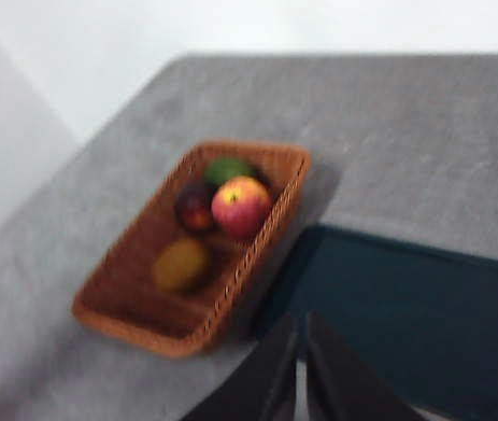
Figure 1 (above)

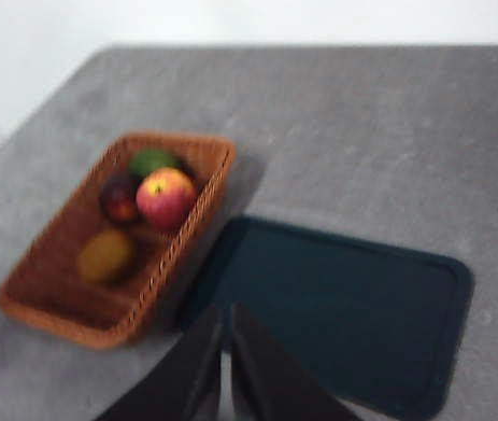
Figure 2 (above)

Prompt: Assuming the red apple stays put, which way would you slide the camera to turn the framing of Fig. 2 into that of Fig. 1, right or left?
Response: left

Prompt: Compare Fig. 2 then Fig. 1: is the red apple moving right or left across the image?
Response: right

